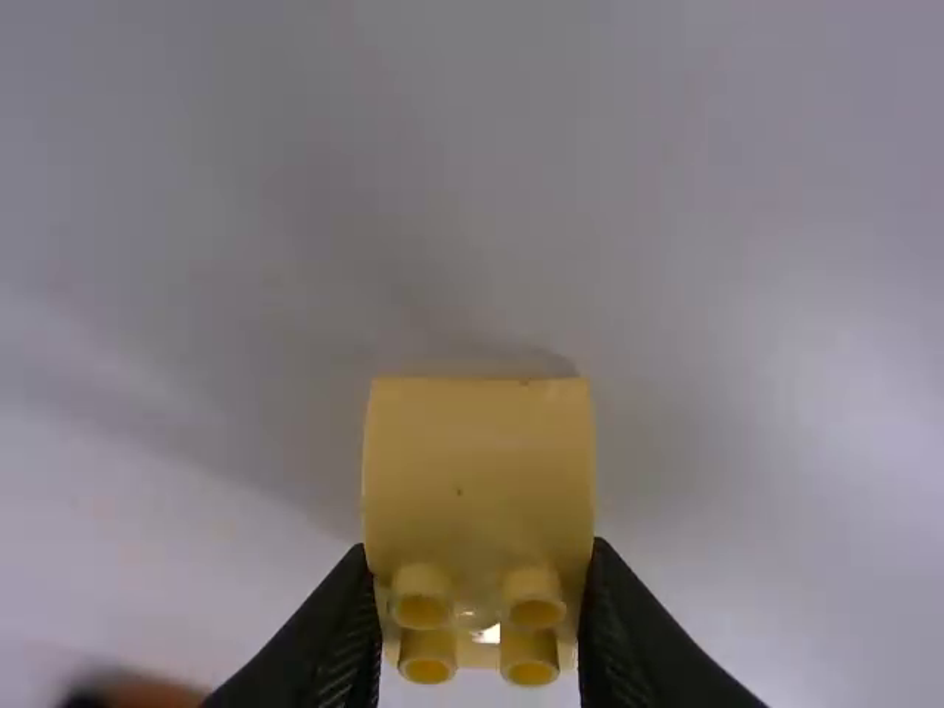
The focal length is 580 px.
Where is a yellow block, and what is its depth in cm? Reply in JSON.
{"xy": [477, 500], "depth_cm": 7.6}
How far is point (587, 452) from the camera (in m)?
0.08
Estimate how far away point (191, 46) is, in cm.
6.1
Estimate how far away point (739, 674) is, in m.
0.13
